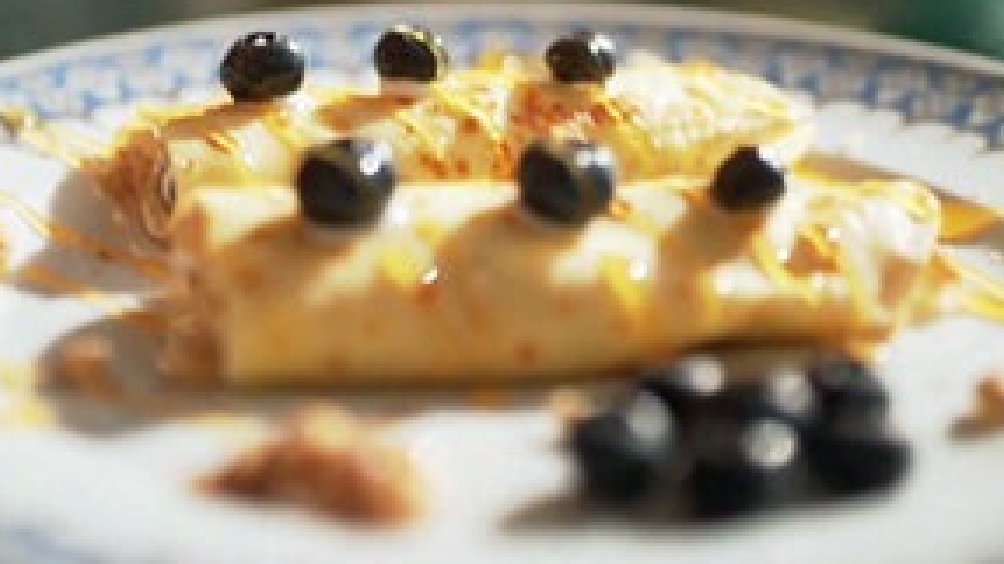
Q1. will need to grip the blueberry at column 624, row 450, how wide is it
Answer in cm. Number only.
A1. 1.6

